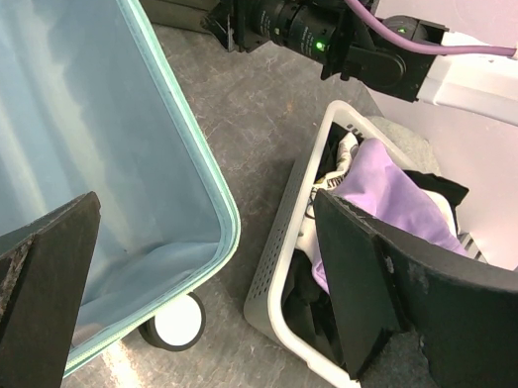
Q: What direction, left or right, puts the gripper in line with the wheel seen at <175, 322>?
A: left
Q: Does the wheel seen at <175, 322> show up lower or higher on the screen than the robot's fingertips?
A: lower
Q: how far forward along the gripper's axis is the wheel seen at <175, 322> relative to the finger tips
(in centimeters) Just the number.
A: 2.4
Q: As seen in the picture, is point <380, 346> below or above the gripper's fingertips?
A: below
